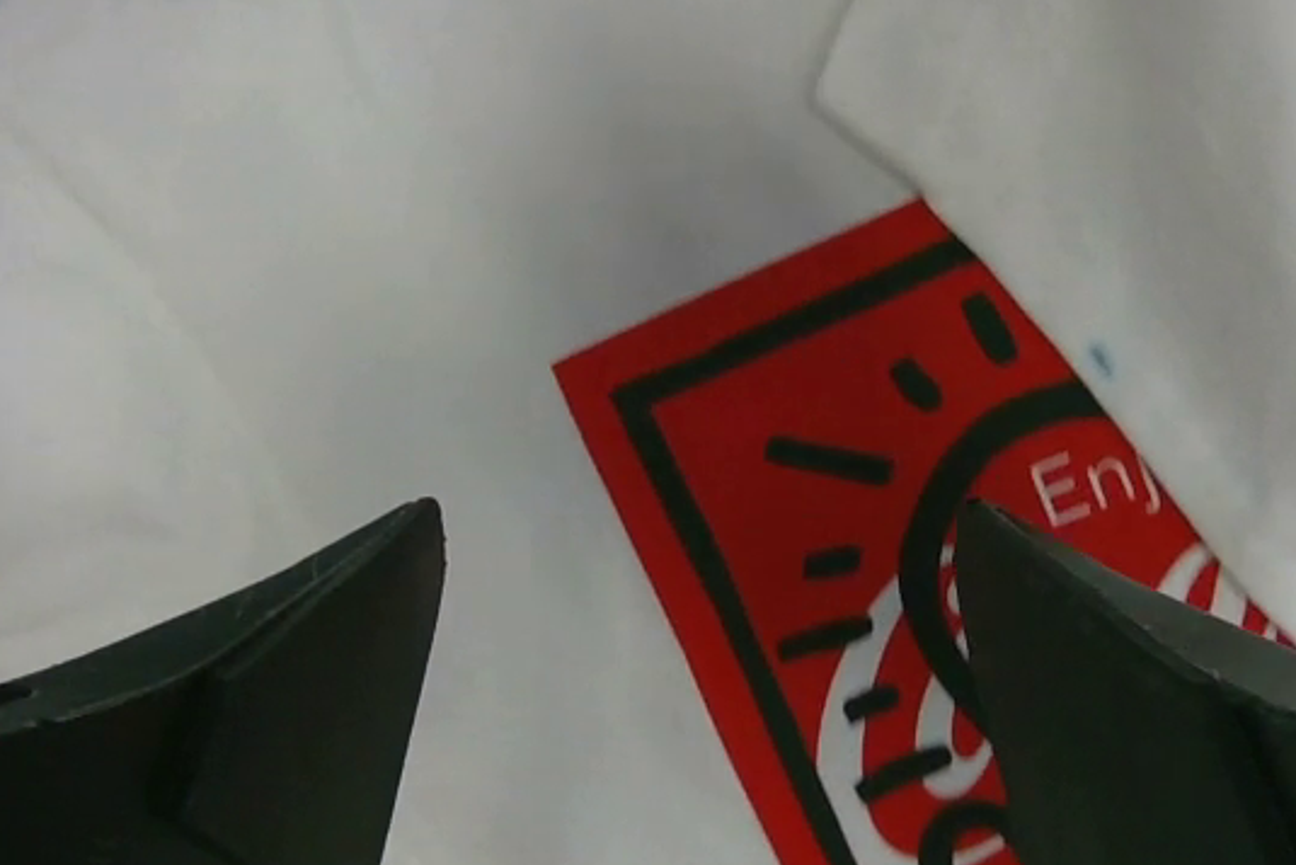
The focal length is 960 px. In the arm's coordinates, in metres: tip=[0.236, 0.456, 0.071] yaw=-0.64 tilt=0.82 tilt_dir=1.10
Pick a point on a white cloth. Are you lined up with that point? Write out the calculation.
White cloth: pixel (364, 112)
Going straight down, the gripper lands at: (743, 479)
Offset right in the picture ≈ -0.083 m
Offset up in the picture ≈ 0.079 m
Picture right, in the arm's axes = (cos(yaw), sin(yaw)) = (cos(-0.64), sin(-0.64)) = (0.802, -0.597)
Picture up, in the arm's axes = (-sin(yaw), cos(yaw)) = (0.597, 0.802)
Move = offset right × picture right + offset up × picture up = -0.083 × (0.802, -0.597) + 0.079 × (0.597, 0.802) = (-0.019, 0.113) m
New position = tip + move = (0.236, 0.456) + (-0.019, 0.113) = (0.217, 0.569) m
Distance to move = √((-0.019)² + 0.113²) = 0.115 m
Lined up (within 0.02 m)? 0.115 ≥ 0.02, so no
